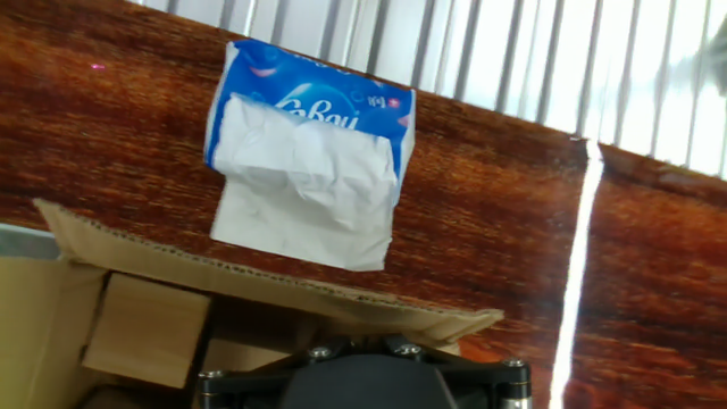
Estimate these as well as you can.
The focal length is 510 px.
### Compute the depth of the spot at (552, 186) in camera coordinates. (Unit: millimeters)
approx. 464 mm

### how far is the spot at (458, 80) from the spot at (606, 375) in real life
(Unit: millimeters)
approx. 298 mm

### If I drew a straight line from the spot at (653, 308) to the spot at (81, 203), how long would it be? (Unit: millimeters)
approx. 499 mm

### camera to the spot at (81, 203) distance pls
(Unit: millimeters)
approx. 378 mm

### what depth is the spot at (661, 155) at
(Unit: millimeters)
approx. 492 mm

